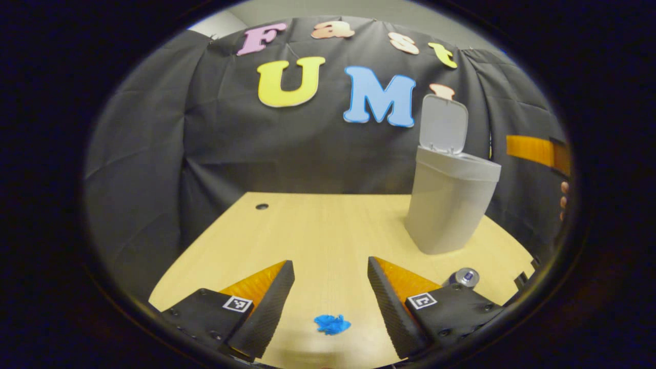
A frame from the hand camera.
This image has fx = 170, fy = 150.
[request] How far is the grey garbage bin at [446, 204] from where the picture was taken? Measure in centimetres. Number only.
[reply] 31.4
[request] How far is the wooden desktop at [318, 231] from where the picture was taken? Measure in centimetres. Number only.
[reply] 50.6
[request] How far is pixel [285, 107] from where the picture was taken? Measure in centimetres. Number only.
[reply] 60.0
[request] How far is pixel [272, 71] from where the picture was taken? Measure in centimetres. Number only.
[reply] 50.9
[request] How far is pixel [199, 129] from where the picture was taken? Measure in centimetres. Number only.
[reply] 61.7
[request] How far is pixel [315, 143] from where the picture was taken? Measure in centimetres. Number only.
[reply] 67.5
